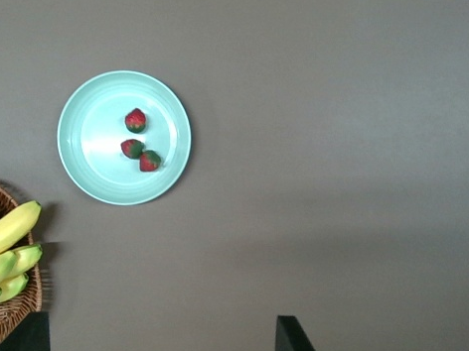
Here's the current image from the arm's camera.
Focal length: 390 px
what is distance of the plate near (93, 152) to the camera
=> 589mm
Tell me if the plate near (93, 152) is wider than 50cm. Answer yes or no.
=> no
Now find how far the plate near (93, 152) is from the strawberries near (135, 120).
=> 85mm
